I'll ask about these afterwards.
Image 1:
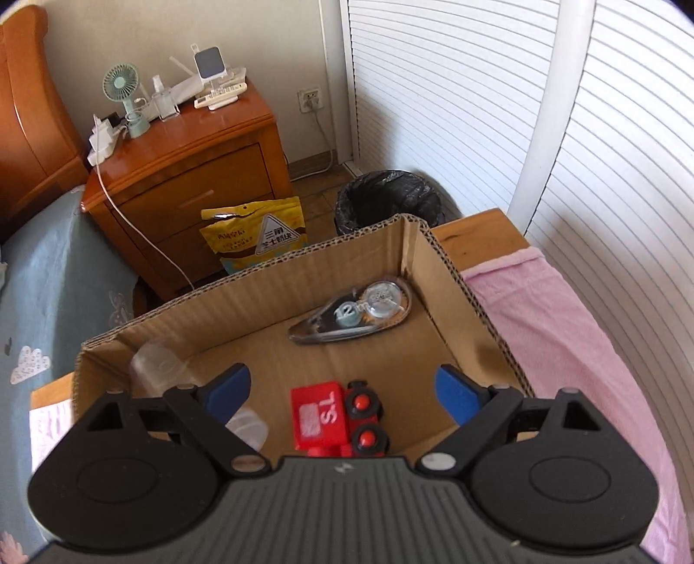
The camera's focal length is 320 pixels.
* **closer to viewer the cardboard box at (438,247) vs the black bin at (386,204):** the cardboard box
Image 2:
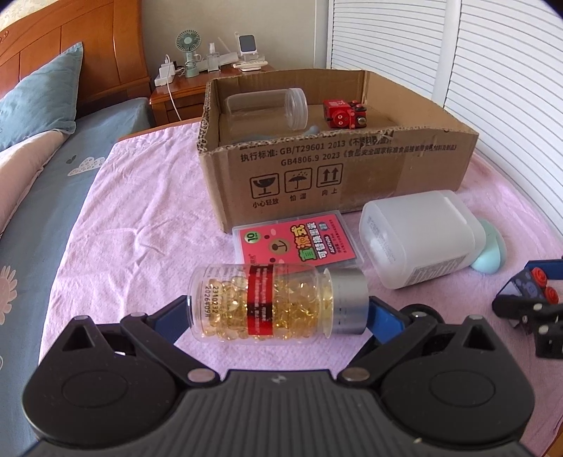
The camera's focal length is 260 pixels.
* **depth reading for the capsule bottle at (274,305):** 11.8 centimetres
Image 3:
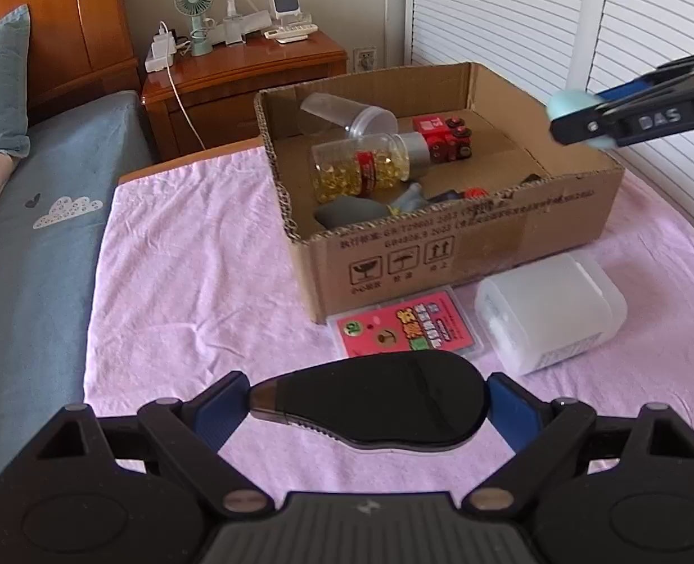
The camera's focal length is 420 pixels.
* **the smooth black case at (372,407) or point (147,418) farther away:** the smooth black case at (372,407)
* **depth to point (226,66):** 82.3 centimetres
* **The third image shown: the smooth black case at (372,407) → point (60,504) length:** 9.6 centimetres
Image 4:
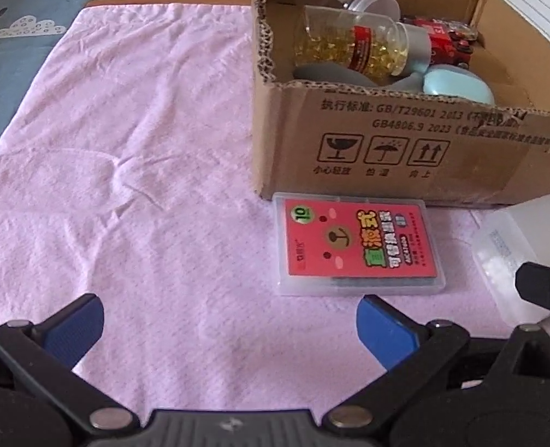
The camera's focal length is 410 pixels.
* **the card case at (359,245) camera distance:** 19.8 centimetres
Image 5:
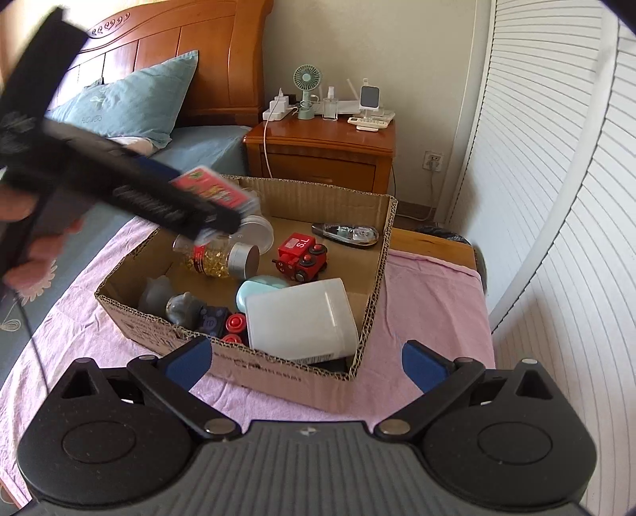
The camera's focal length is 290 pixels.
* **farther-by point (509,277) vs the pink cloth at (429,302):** 28.6 centimetres
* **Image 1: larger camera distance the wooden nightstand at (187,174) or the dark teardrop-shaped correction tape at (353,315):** the wooden nightstand
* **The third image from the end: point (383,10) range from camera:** 115.7 centimetres
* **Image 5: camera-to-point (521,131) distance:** 55.4 centimetres
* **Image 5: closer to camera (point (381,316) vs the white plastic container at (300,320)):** the white plastic container at (300,320)
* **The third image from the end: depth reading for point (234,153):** 42.9 centimetres
